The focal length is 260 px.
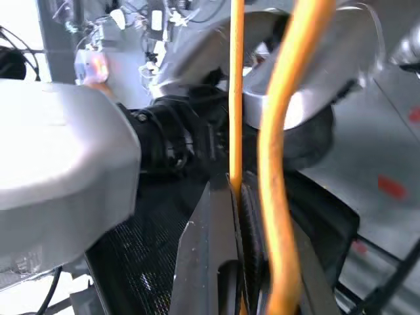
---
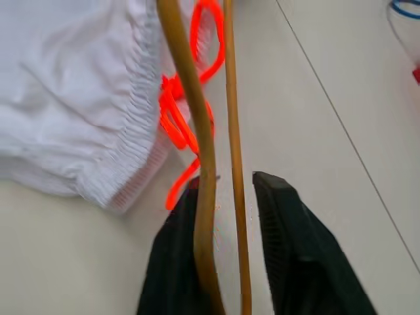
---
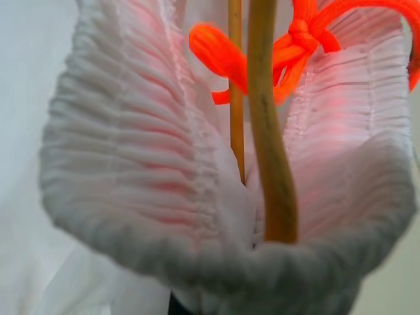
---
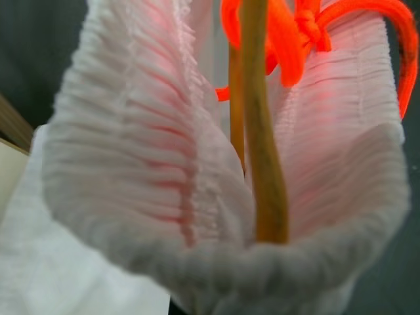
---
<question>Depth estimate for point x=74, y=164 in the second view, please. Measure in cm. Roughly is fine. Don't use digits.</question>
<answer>sixteen centimetres</answer>
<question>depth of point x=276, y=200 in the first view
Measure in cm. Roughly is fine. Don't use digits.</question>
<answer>six centimetres</answer>
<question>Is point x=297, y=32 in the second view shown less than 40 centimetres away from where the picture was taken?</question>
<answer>yes</answer>
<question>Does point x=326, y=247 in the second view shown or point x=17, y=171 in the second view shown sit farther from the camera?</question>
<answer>point x=17, y=171 in the second view shown</answer>
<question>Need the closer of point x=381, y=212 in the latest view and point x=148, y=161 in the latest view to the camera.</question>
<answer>point x=381, y=212 in the latest view</answer>
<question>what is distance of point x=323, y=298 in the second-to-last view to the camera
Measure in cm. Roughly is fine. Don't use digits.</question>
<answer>eight centimetres</answer>
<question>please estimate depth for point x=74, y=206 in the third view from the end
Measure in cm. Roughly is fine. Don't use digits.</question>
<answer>sixteen centimetres</answer>
